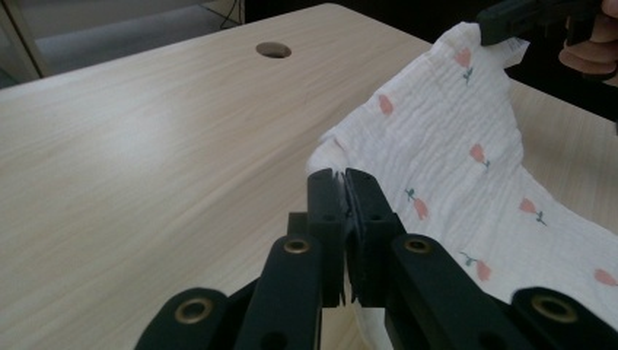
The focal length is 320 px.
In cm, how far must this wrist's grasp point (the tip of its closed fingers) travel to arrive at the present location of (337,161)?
4.8

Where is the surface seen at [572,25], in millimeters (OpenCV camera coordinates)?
(213, -122, 255)

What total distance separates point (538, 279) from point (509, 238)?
0.118 feet

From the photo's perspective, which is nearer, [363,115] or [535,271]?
[363,115]

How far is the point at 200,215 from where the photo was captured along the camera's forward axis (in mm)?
236

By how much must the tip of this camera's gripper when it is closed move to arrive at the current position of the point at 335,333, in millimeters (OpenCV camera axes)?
(7, 89, 79)

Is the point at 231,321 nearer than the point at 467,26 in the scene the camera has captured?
Yes

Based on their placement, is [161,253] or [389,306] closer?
[389,306]

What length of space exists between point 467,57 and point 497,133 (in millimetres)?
77

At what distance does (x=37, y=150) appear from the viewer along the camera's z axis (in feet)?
0.84

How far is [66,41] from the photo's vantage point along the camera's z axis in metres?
1.46

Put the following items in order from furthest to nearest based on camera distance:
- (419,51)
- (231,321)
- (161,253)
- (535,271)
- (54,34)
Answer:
(54,34)
(419,51)
(535,271)
(161,253)
(231,321)

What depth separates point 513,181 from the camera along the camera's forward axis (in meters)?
0.29

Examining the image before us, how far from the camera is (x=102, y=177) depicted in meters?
0.25

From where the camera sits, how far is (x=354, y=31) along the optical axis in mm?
525

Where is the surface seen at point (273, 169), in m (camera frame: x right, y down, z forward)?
(-0.032, -0.005, 0.278)

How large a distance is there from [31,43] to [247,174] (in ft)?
4.23

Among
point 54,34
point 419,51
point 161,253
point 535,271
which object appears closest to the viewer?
point 161,253

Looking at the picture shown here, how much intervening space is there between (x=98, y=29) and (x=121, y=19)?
1.426ft

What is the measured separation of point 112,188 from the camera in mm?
241

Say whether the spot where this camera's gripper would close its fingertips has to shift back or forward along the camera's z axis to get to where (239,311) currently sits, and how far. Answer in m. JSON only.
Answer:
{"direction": "back", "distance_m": 0.049}

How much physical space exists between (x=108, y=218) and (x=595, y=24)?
0.41 m

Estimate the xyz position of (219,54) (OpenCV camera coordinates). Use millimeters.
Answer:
(-116, -155, 406)

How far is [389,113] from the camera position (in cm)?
20.9

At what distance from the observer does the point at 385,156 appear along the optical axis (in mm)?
198

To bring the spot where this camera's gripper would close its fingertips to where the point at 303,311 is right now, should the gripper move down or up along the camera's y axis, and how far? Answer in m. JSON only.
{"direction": "down", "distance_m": 0.016}

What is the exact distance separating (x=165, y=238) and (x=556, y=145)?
1.409 feet
